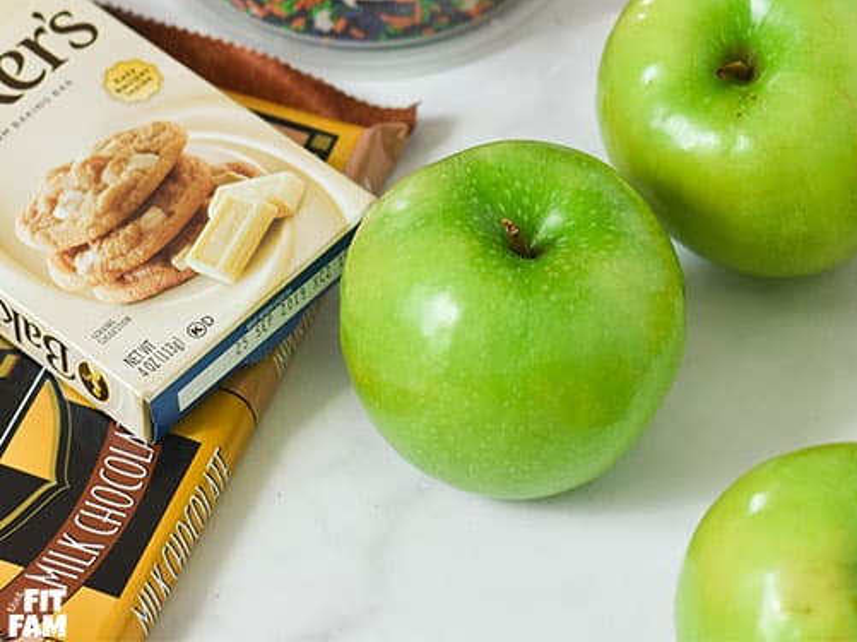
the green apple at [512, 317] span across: 0.07 m
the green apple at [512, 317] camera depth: 0.53 m
